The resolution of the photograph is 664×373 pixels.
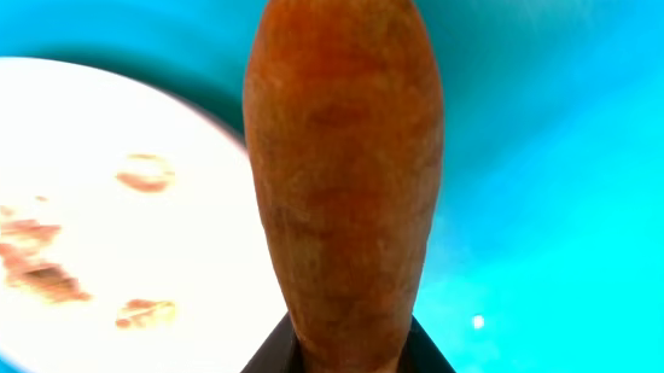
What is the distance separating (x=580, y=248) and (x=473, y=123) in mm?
66

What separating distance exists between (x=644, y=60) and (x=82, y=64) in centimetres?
19.1

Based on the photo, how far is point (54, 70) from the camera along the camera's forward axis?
149mm

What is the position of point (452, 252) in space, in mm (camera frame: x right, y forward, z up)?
(49, 157, -27)

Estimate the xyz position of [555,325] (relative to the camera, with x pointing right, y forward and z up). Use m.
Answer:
(0.097, 0.164, -0.060)

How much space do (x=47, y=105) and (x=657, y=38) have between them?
0.21m

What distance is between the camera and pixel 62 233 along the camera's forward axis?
6.91 inches

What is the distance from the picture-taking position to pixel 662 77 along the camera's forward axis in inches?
4.50

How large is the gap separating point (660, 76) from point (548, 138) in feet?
0.12

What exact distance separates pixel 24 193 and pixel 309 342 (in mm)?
160

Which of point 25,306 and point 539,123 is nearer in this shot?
point 539,123

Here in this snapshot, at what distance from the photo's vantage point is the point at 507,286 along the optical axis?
159mm

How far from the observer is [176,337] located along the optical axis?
0.666 feet

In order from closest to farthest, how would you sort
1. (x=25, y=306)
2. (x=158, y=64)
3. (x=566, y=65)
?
1. (x=566, y=65)
2. (x=158, y=64)
3. (x=25, y=306)

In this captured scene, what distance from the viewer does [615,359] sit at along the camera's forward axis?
16.6 centimetres

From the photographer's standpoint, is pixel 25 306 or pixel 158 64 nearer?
pixel 158 64

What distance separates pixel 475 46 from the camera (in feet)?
0.40

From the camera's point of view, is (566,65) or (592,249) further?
(592,249)

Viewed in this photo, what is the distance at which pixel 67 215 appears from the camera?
171 millimetres

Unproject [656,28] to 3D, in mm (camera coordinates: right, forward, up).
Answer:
(94, 109, 46)

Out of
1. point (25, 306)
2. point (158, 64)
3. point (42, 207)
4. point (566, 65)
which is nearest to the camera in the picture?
point (566, 65)

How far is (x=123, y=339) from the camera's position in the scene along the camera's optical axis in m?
0.21
